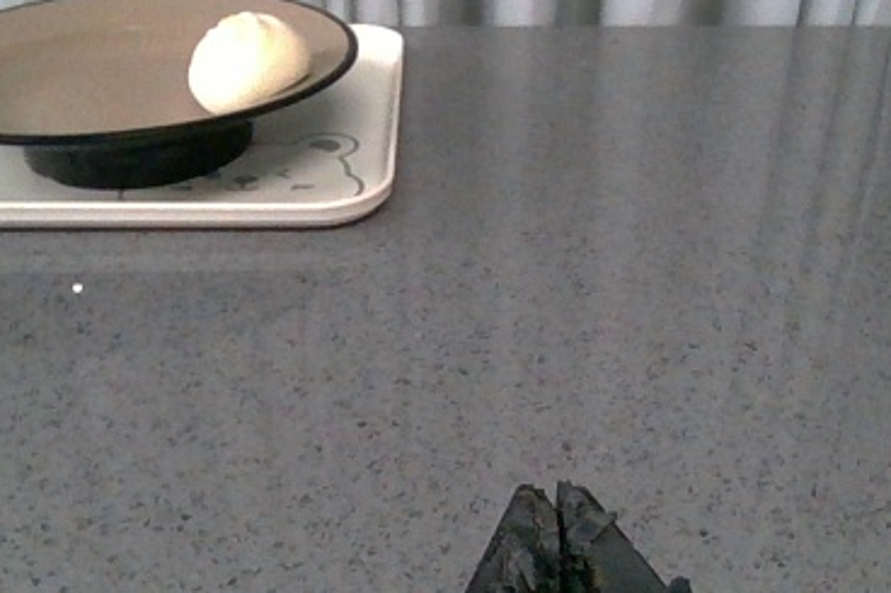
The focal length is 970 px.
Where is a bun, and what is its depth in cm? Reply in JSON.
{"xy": [250, 64], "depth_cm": 45.1}
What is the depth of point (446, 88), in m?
0.588
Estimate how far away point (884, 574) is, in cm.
25.8
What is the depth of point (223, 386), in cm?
32.6
